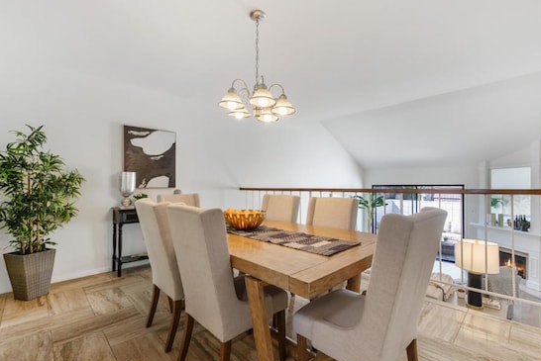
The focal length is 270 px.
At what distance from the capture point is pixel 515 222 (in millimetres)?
5572

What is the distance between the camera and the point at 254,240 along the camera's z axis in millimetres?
1720

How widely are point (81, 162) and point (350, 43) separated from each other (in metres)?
3.07

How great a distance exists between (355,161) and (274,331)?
6075mm

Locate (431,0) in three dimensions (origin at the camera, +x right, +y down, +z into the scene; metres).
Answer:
(1.13, -1.26, 1.87)

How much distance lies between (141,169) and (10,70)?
1464 mm

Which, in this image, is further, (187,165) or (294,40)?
(187,165)

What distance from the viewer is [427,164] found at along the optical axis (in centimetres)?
641

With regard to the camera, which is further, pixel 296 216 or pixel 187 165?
pixel 187 165

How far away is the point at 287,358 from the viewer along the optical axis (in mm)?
1598

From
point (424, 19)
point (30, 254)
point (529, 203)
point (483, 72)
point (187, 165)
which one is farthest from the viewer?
point (529, 203)

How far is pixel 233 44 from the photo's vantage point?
2499 millimetres

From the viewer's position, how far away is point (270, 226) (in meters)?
2.23

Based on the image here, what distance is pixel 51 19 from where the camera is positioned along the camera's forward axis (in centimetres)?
219

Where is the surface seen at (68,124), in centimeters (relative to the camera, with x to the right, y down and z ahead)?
(-216, -60, 305)

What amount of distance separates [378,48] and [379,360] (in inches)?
101

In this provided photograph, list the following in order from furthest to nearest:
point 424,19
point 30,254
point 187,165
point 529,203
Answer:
point 529,203 > point 187,165 > point 30,254 > point 424,19

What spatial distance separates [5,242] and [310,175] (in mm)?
4664

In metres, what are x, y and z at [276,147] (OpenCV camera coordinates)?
(0.14, -0.61, 5.14)

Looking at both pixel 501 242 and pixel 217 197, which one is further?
pixel 501 242

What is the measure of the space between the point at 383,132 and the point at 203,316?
5308 mm

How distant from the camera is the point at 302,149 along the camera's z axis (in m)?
5.62

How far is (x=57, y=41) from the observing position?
2484 millimetres
